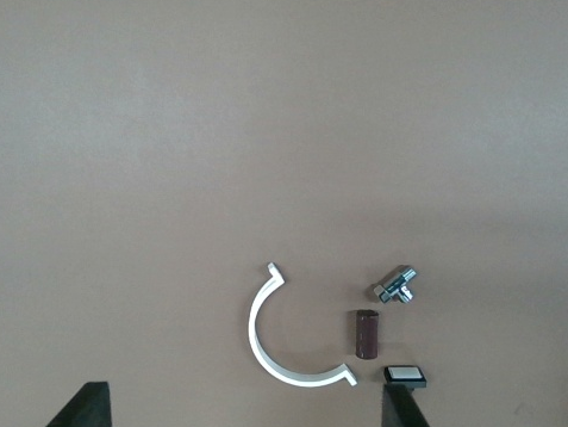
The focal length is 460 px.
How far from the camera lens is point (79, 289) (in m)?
0.617

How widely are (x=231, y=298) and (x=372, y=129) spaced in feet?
0.954

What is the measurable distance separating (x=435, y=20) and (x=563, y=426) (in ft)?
1.943

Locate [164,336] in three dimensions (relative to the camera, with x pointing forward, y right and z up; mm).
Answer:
(626, -164, -170)

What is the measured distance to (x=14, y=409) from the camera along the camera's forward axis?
24.88 inches

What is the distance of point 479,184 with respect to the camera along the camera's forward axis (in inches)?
24.18

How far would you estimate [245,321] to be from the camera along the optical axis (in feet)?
2.053

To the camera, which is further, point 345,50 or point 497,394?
point 497,394

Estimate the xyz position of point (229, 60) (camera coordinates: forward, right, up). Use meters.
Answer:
(0.590, -0.069, 0.193)

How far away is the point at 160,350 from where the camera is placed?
24.70 inches

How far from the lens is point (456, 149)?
0.608m

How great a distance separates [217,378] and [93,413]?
1.742 ft

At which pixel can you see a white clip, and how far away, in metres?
[264,358], 0.615 metres

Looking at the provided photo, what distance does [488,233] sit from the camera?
621mm

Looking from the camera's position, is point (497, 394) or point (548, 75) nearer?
point (548, 75)

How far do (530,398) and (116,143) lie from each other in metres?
0.673

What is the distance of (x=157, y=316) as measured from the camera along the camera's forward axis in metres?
0.622
